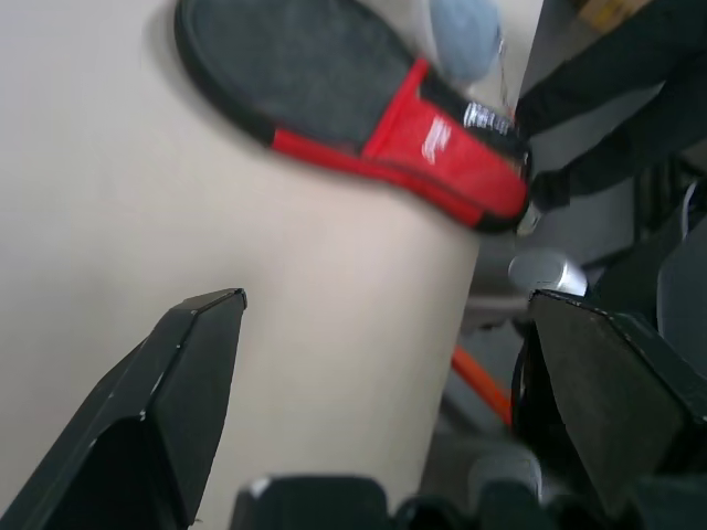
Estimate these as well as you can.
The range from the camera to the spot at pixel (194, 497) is 70 mm.
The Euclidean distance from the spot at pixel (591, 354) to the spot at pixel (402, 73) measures 279 mm.
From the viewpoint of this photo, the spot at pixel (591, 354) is 81 mm away.
